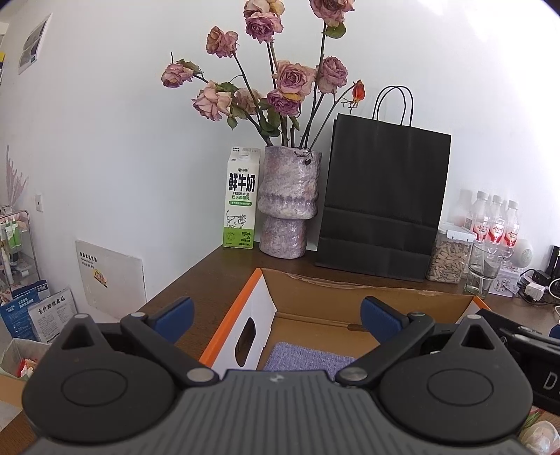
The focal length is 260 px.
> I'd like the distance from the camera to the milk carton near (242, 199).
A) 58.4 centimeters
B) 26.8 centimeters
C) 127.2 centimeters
A) 58.4 centimeters
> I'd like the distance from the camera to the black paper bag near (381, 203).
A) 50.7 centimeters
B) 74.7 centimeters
A) 50.7 centimeters
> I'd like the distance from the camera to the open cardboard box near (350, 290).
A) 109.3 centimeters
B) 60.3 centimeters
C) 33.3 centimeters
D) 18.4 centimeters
C) 33.3 centimeters
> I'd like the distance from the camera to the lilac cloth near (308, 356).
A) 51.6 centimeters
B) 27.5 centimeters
B) 27.5 centimeters
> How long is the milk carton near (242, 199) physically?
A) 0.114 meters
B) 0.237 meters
B) 0.237 meters
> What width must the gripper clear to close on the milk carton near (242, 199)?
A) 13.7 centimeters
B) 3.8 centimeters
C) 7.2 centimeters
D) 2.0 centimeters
C) 7.2 centimeters
